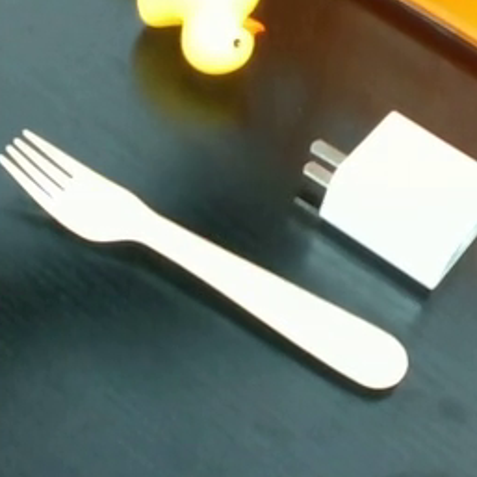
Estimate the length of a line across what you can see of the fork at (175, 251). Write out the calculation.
Physical size ≈ 16.8 cm
Endpoints: (3, 154), (402, 380)
Apparent size = sqrt((402 - 3)^2 + (380 - 154)^2) = 459 px
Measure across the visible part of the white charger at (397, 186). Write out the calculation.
Physical size ≈ 4.9 cm
Endpoints: (360, 244), (432, 134)
Apparent size = sqrt((432 - 360)^2 + (244 - 134)^2) = 131 px
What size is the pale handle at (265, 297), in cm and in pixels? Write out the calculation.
Physical size ≈ 10.6 cm
Endpoints: (145, 228), (403, 376)
Apparent size = sqrt((403 - 145)^2 + (376 - 228)^2) = 297 px
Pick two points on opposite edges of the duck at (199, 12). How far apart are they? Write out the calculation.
Physical size ≈ 4.6 cm
Endpoints: (140, 12), (251, 12)
Apparent size = 251 - 140 = 111 px
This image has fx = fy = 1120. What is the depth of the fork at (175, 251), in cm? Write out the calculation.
Depth = focal length * physical size / apparent size = 1120 * 16.8 / 459 = 41.0 cm
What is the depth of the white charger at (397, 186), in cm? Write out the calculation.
Depth = focal length * physical size / apparent size = 1120 * 4.9 / 131 = 41.9 cm
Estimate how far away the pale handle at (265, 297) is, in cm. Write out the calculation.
Depth = focal length * physical size / apparent size = 1120 * 10.6 / 297 = 40.0 cm
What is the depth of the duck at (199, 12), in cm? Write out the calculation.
Depth = focal length * physical size / apparent size = 1120 * 4.6 / 111 = 46.4 cm
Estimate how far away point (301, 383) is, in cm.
38.7
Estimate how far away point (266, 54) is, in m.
0.473
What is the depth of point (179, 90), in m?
0.453
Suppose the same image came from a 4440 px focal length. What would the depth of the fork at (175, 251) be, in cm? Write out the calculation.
Depth = focal length * physical size / apparent size = 4440 * 16.8 / 459 = 162.5 cm
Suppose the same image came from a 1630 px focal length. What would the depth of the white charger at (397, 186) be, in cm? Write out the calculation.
Depth = focal length * physical size / apparent size = 1630 * 4.9 / 131 = 61.0 cm
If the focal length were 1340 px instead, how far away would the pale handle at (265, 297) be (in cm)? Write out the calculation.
Depth = focal length * physical size / apparent size = 1340 * 10.6 / 297 = 47.8 cm
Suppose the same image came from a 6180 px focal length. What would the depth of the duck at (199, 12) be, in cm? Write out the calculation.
Depth = focal length * physical size / apparent size = 6180 * 4.6 / 111 = 256.1 cm
